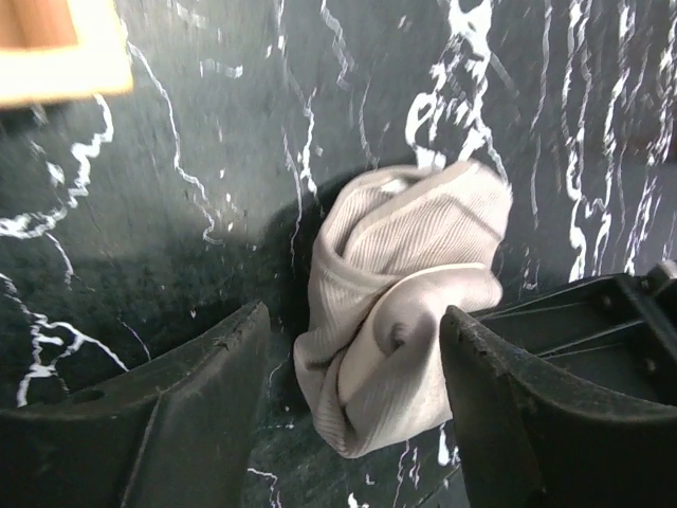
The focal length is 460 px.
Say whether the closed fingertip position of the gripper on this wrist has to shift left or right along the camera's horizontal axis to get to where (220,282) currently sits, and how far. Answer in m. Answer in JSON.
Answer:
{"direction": "left", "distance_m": 0.042}

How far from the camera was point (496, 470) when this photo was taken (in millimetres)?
84

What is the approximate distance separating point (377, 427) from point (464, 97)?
14.4 cm

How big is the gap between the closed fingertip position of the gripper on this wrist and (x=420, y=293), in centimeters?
2.4

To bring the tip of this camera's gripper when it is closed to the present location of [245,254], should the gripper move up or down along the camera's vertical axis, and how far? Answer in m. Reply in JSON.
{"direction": "up", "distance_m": 0.019}

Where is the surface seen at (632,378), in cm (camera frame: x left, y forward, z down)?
(-11.4, 17.0, 4.8)

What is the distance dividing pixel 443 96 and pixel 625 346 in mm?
127

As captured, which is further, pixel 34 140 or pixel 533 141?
pixel 533 141

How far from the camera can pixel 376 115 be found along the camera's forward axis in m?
0.173

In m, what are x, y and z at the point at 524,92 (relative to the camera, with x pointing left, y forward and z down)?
(-0.096, 0.231, -0.083)

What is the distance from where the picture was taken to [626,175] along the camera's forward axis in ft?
1.112

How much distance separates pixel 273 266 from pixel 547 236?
7.69 inches

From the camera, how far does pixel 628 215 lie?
359 mm

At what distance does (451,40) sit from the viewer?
0.620 ft

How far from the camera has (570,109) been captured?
0.263 m

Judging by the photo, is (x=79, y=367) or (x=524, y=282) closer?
(x=79, y=367)

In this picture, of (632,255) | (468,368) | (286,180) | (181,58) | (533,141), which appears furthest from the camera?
(632,255)

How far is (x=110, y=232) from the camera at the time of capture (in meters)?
0.125

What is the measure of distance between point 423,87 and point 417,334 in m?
0.102

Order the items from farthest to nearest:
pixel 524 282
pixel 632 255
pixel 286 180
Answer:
pixel 632 255 → pixel 524 282 → pixel 286 180

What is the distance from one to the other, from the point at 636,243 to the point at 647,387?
10.40 inches

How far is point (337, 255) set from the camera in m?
0.158

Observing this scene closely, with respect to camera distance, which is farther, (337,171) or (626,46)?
(626,46)

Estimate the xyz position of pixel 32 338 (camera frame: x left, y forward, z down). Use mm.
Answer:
(78, 119, 22)

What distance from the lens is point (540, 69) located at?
0.771ft

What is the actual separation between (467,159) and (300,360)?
0.120 meters

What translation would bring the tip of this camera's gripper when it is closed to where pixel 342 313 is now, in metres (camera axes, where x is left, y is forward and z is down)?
(0.003, 0.008, 0.001)
